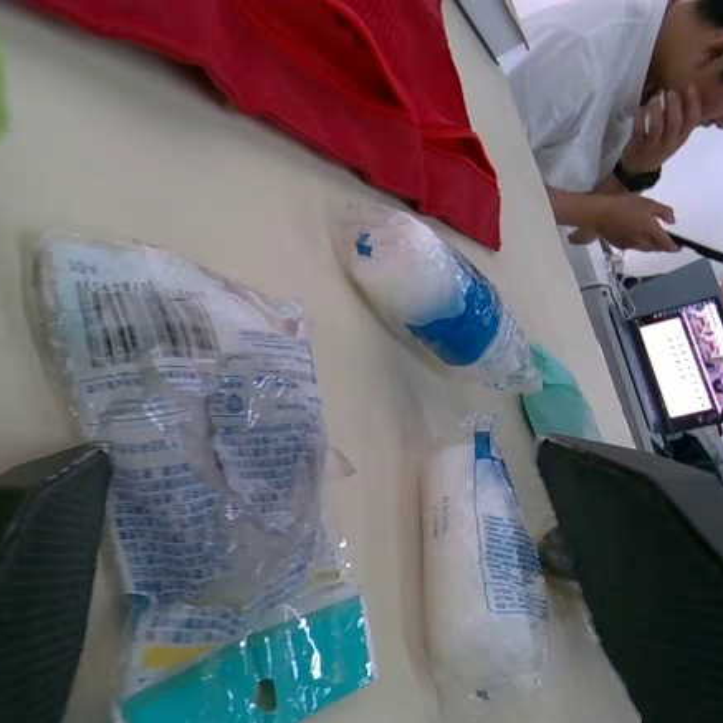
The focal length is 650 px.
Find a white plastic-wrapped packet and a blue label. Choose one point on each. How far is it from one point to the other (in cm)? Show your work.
White plastic-wrapped packet: at (424, 288), depth ~ 20.9 cm
Blue label: at (460, 338), depth ~ 22.4 cm
Offset in the image plane ~ 2.2 cm
Depth offset = 22.4 - 20.9 = 1.5 cm
Straight-line distance = sqrt(offset in the image plane**2 + depth offset**2) = sqrt(2.2**2 + 1.5**2) = 2.7 cm
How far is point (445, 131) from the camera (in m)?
0.322
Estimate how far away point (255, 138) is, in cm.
18.6
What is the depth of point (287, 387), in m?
0.135
